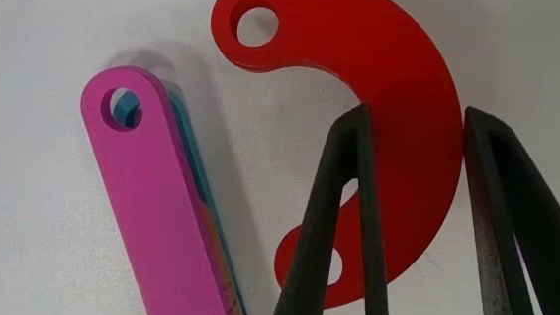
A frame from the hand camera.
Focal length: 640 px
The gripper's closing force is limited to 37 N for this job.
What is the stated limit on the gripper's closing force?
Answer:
37 N
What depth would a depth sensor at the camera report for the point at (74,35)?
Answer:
15.8 cm
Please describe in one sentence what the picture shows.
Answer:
A dark two-fingered gripper is positioned around a red crescent-shaped piece with a hole at each end, beside a stack of flat strips topped by a magenta one, all on a pale surface.
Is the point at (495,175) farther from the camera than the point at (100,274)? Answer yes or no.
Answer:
no
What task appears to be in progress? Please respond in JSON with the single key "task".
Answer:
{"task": "grasping or placing a curved flat piece with a gripper"}
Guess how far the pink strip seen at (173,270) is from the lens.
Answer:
15.3 cm
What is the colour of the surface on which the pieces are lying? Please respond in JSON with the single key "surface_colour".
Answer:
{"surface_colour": "light grey"}
